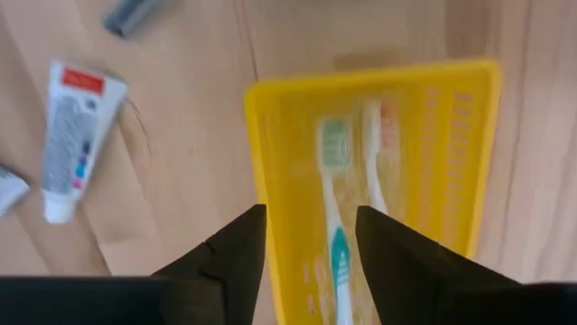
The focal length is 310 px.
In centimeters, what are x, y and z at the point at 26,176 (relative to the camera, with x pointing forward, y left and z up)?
(20.3, 17.4, -0.9)

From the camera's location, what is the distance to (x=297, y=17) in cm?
17.4

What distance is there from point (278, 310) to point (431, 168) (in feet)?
0.40

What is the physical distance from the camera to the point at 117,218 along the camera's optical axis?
0.709 ft

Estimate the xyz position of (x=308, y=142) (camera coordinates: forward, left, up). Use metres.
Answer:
(0.195, -0.013, 0.013)

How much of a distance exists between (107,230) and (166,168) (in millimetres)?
69

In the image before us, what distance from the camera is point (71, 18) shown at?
0.17 m

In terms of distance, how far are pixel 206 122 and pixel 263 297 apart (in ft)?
0.48

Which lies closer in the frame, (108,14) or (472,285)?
(472,285)

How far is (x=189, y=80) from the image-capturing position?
0.605 feet

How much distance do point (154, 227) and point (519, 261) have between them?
0.28 m

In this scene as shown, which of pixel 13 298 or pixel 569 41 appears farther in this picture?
pixel 569 41

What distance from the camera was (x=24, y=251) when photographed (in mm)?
224

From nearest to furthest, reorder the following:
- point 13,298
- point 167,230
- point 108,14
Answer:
point 13,298 < point 108,14 < point 167,230

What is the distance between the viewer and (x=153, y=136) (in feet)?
0.64

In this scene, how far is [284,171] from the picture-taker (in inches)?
7.92

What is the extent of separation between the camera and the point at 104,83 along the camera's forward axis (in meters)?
0.17

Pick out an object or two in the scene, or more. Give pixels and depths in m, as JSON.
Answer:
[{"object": "tube", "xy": [74, 134], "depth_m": 0.176}]
